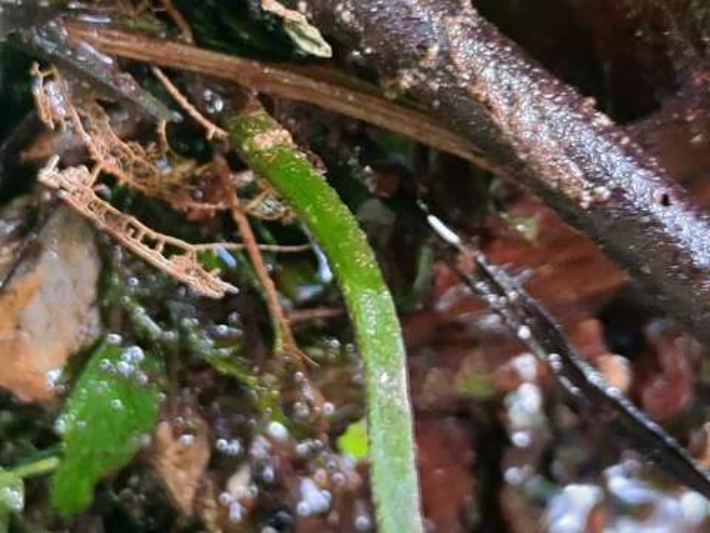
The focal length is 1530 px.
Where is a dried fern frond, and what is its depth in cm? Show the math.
Pixel: (133, 231)
Endpoints: (42, 169), (234, 292)
Size in pixels = sqrt((234 - 42)^2 + (292 - 169)^2) = 228 px
Real size ≈ 2.8 cm
Depth = focal length * real size / size in pixels = 1530 * 2.8 / 228 = 18.8 cm
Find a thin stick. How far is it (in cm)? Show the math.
Pixel: (283, 86)
Endpoints: (67, 24), (490, 163)
Size in pixels = sqrt((490 - 67)^2 + (163 - 24)^2) = 445 px
Real size ≈ 5.7 cm
Depth = focal length * real size / size in pixels = 1530 * 5.7 / 445 = 19.6 cm
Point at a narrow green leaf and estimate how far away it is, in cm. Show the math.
Pixel: (104, 421)
Endpoints: (61, 511), (139, 348)
Size in pixels = sqrt((139 - 61)^2 + (511 - 348)^2) = 181 px
Real size ≈ 2.3 cm
Depth = focal length * real size / size in pixels = 1530 * 2.3 / 181 = 19.4 cm
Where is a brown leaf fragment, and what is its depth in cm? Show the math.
Pixel: (181, 461)
Endpoints: (184, 514), (193, 419)
Size in pixels = sqrt((193 - 184)^2 + (514 - 419)^2) = 95 px
Real size ≈ 1.2 cm
Depth = focal length * real size / size in pixels = 1530 * 1.2 / 95 = 19.3 cm
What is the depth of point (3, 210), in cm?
20.5
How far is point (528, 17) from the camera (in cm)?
20.4
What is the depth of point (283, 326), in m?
0.195
